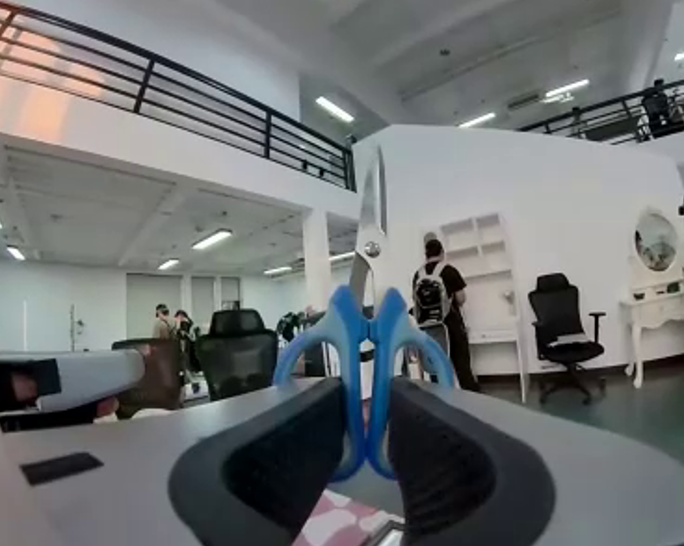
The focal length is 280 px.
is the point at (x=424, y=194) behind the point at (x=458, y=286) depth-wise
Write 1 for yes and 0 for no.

1

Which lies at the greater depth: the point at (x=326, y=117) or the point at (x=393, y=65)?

The point at (x=326, y=117).

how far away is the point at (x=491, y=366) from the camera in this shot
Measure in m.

About 2.79 metres.

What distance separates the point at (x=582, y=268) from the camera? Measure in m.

About 2.22 metres.

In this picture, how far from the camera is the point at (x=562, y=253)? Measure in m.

About 2.35 metres.

